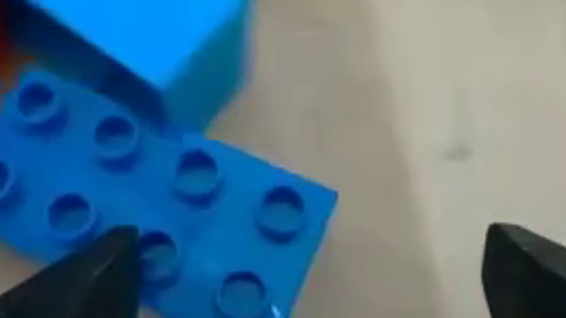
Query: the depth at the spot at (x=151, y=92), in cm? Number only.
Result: 11.2
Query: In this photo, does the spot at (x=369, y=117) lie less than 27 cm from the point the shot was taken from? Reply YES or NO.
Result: YES
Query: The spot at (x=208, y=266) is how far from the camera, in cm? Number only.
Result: 10.9
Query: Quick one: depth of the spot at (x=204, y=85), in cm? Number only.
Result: 12.2
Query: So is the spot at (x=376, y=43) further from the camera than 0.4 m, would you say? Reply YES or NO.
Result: NO
